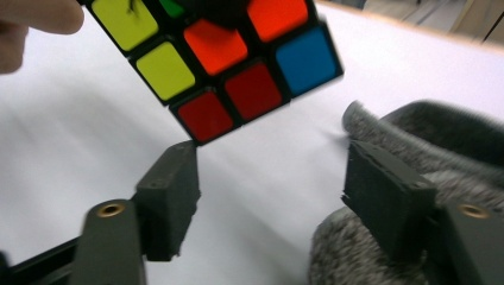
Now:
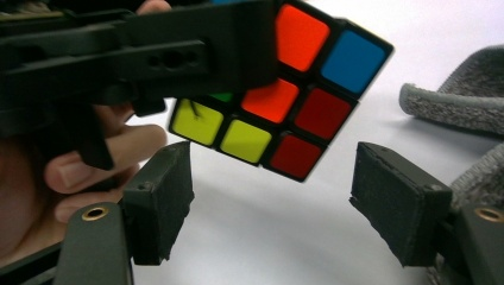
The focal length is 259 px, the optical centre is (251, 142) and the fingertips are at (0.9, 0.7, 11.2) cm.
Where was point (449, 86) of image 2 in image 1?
[385, 122]
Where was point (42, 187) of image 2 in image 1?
out of view
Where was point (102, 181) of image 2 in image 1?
out of view
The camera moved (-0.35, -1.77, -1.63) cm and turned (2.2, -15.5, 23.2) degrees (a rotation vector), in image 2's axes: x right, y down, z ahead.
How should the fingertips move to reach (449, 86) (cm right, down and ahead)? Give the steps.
Same point in image 1: (385, 122)
Lens distortion: small
With the camera's turn undone = (385, 122) rotated by (-2.2, 15.5, -23.2) degrees = (465, 52)
Parallax in y = 52 − 86 = -34 px
Pixels from centre = 52 − 142 = -90 px
Depth = (focal length × move down − pixels from centre × move ahead) / parallax = (259 × (-1.77) − (-90) × (-1.63)) / (-34) = (-458.43 − 146.7) / (-34) = -605.13 / (-34) = 17.8 cm
Right of the camera ≈ 13.8 cm
Down from the camera ≈ -3.9 cm
Offset = (right, down, depth) − fingertips = (13.8, -3.9, 17.8) − (0.9, 0.7, 11.2) = (12.9, -4.6, 6.6) cm
If I closed now, would that point be between the fingertips? no
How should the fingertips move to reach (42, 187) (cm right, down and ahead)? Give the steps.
Same point in image 1: out of view, so can't triangulate
Depth ≈ 12.9 cm
Right of the camera = (x − centre x) × depth / focal length = (42 − 251) × 12.9 / 259 = -10.4 cm
Down from the camera = (y − centre y) × depth / focal length = (187 − 142) × 12.9 / 259 = 2.2 cm
Offset = (right, down, depth) − fingertips = (-10.4, 2.2, 12.9) − (0.9, 0.7, 11.2) = (-11.3, 1.5, 1.7) cm
If I closed now, would that point be between the fingertips? no
